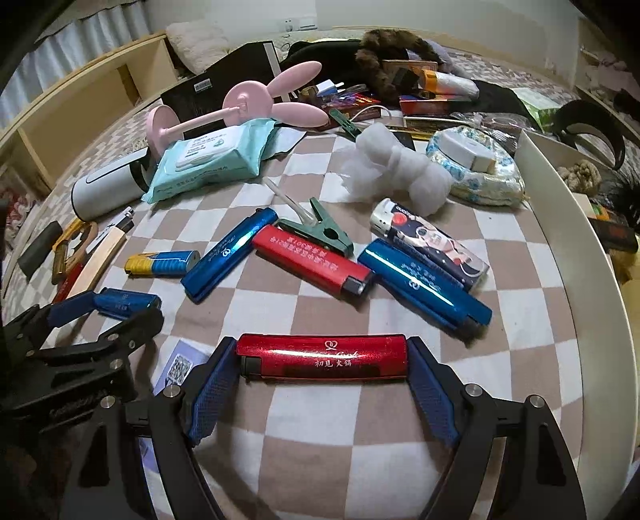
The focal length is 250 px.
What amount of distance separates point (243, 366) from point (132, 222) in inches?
8.85

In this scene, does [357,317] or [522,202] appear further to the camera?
[522,202]

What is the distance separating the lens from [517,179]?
14.0 centimetres

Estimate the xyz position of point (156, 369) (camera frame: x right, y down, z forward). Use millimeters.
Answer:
(-99, 56, 116)

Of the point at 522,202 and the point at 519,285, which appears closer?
the point at 519,285

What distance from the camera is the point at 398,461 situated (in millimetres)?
81

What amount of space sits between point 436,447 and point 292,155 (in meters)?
0.25

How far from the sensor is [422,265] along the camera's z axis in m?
0.13

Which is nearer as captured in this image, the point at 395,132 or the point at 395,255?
the point at 395,255

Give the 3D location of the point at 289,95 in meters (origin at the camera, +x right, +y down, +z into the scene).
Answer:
(-0.038, -0.210, 0.230)

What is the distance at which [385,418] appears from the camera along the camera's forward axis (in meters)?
0.09

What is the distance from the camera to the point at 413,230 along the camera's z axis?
138mm

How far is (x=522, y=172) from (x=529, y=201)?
0.03m

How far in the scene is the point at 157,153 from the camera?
22.2 centimetres

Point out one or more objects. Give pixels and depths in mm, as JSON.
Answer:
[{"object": "glittery red lighter", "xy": [322, 355], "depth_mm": 104}]

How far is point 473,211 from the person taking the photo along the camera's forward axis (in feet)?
0.51

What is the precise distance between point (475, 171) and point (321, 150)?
0.14 meters

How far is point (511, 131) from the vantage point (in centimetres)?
15.0
